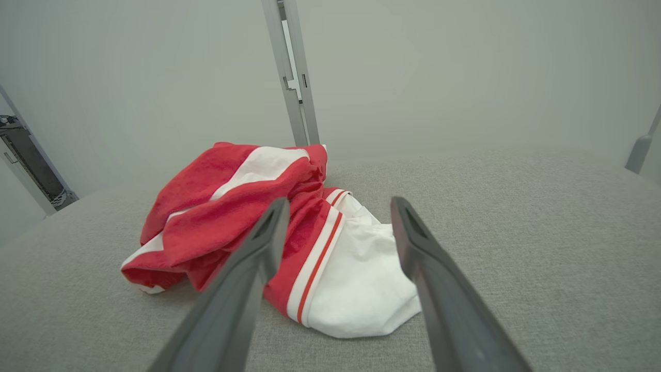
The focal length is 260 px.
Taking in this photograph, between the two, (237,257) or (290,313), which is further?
(290,313)

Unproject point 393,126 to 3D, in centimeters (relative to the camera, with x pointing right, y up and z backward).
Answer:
(18.1, 16.8, -73.3)

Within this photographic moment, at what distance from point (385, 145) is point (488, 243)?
1.771 ft

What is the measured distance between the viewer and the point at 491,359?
0.173ft

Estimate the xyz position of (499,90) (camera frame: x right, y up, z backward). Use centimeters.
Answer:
(43.7, 24.5, -65.4)

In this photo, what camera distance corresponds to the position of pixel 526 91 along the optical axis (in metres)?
0.647

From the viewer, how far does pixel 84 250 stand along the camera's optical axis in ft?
1.124

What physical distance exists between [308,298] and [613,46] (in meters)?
0.898

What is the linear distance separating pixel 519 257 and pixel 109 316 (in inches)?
15.69

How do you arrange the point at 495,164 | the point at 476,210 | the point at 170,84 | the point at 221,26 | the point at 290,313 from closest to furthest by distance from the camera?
the point at 290,313 → the point at 476,210 → the point at 495,164 → the point at 221,26 → the point at 170,84

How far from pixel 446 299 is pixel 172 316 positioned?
10.23 inches

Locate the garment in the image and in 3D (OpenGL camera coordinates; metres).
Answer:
(248, 207), at (-0.065, -0.018, -0.203)

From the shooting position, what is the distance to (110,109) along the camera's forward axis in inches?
31.46

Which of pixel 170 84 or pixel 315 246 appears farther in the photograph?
pixel 170 84

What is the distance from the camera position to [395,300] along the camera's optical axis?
19.1 centimetres

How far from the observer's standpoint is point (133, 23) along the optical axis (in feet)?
2.197

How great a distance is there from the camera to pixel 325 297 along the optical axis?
0.198 meters

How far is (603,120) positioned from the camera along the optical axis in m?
0.655
